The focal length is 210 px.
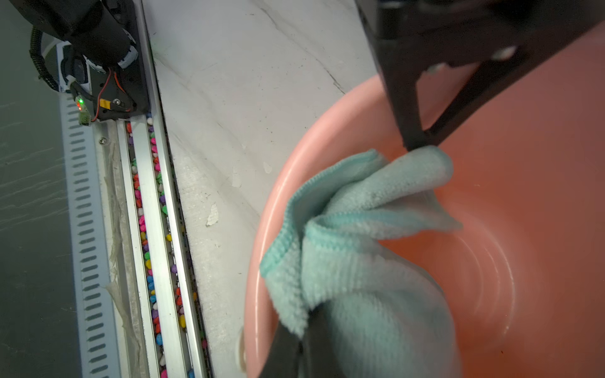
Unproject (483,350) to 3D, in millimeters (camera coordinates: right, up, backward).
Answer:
(151, -126, -173)

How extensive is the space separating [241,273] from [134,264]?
139 mm

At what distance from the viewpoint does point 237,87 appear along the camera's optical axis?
0.337 m

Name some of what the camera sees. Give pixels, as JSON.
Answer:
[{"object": "mint-green cloth", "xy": [360, 202]}]

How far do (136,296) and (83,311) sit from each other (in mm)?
63

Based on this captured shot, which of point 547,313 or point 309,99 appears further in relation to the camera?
point 309,99

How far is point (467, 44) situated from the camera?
60mm

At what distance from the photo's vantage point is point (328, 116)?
0.355 feet

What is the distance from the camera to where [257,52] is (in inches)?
13.90

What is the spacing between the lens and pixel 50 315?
0.257 metres

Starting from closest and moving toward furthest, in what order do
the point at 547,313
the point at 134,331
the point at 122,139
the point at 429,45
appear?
1. the point at 429,45
2. the point at 547,313
3. the point at 134,331
4. the point at 122,139

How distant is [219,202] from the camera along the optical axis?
0.298 metres

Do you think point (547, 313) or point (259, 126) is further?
point (259, 126)

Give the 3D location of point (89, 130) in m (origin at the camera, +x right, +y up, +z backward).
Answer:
(-0.306, 0.075, -0.309)

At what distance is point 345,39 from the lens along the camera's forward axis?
0.369 metres

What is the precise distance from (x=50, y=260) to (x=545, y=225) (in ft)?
1.684

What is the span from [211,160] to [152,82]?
0.153 m

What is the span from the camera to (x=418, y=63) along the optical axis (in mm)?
67
